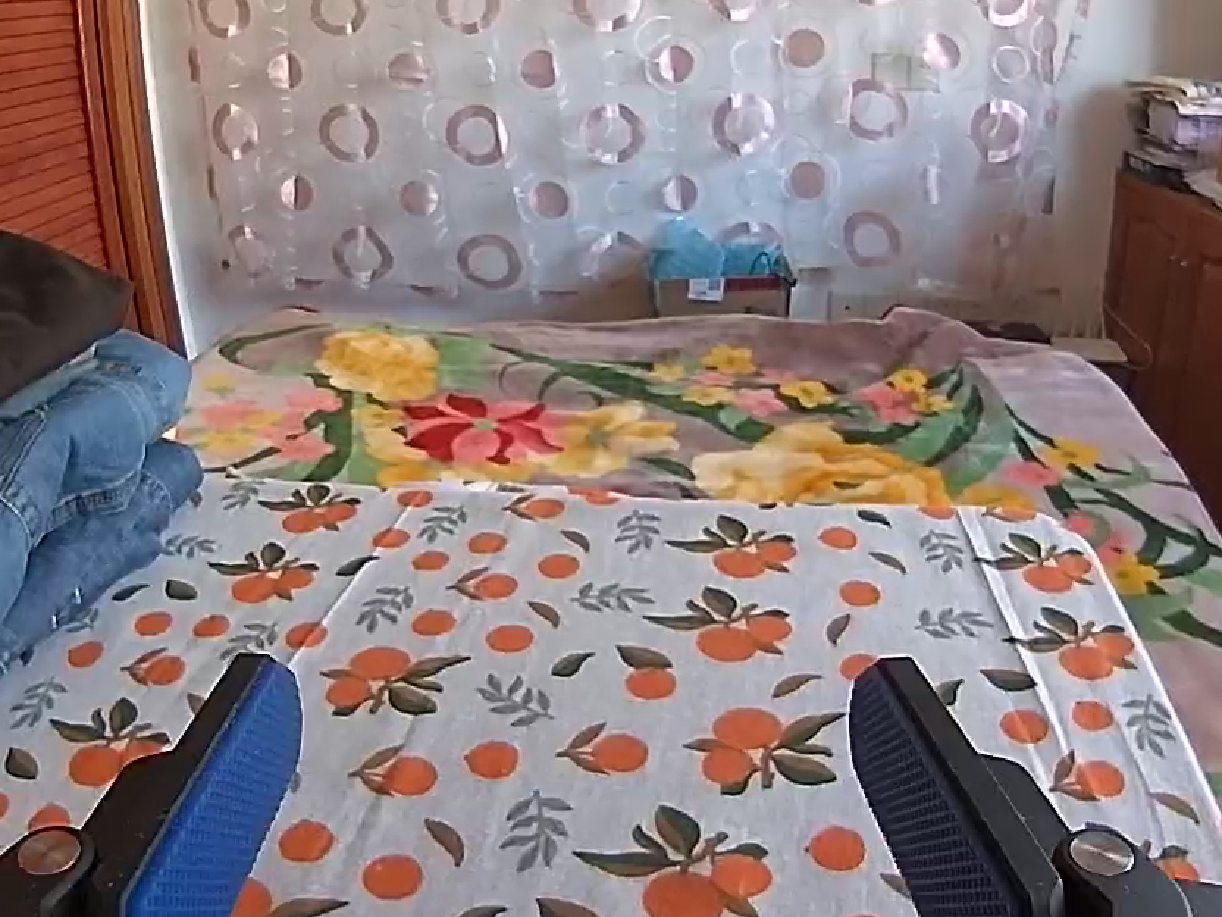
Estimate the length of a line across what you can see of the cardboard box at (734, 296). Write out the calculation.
Physical span ≈ 29.9 cm
Edges: (654, 296), (789, 296)
Span in the image = 789 − 654 = 135 px
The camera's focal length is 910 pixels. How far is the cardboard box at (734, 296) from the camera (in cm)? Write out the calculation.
Depth = focal length × physical span / span in the image = 910 × 29.9 / 135 = 201.5 cm
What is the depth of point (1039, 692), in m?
0.391
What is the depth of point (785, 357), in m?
1.393
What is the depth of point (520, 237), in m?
2.160
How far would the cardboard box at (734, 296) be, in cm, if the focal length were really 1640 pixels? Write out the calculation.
Depth = focal length × physical span / span in the image = 1640 × 29.9 / 135 = 363.2 cm
